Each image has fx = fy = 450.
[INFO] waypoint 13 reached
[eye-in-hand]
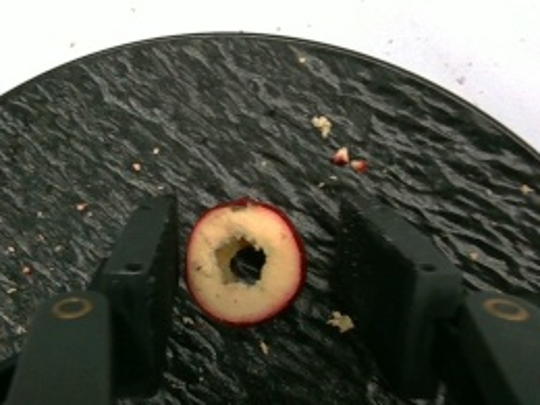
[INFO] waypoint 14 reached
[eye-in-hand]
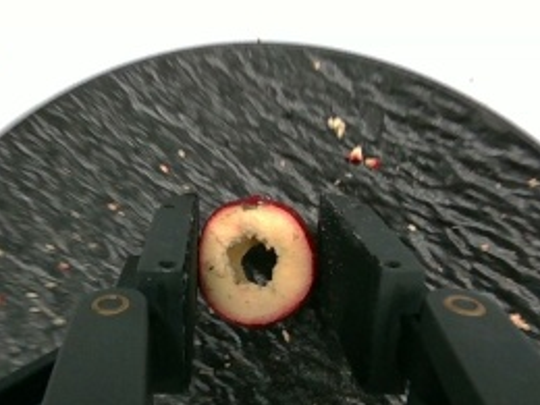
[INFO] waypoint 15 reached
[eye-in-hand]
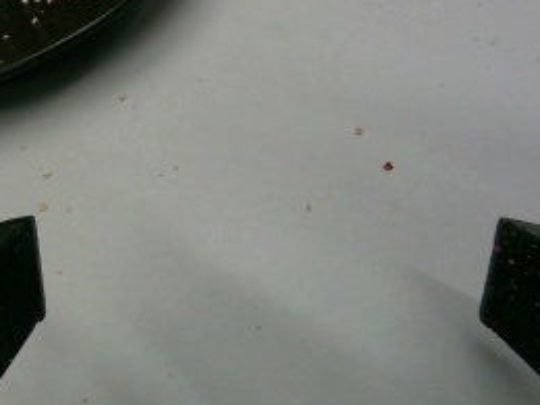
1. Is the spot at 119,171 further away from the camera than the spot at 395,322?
yes
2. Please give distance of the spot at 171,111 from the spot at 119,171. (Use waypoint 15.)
roughly 2.9 centimeters
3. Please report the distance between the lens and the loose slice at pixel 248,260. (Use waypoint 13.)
roughly 10.6 centimeters
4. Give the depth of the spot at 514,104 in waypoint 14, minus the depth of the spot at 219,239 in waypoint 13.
4.3 centimeters
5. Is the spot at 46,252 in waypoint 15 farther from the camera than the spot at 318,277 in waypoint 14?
yes
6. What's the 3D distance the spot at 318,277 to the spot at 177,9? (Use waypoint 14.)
roughly 11.3 centimeters
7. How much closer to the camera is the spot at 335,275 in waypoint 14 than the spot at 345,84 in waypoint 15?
6.3 centimeters
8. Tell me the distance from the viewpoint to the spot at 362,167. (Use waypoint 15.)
roughly 13.7 centimeters
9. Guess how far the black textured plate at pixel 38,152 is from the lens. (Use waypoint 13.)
roughly 11.7 centimeters
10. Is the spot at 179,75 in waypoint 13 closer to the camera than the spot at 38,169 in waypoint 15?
yes
